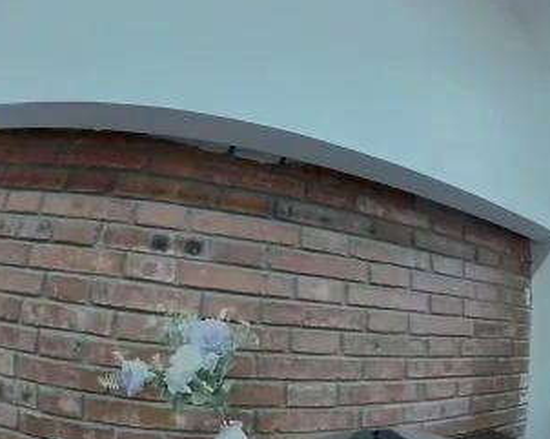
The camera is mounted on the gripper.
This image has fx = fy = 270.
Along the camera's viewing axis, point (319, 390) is 20.0 inches out.
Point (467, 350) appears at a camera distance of 22.1 inches.
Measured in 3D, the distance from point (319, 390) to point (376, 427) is 6.8 inches.
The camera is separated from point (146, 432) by 17.9 inches.
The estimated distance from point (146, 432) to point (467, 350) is 31.9 inches.
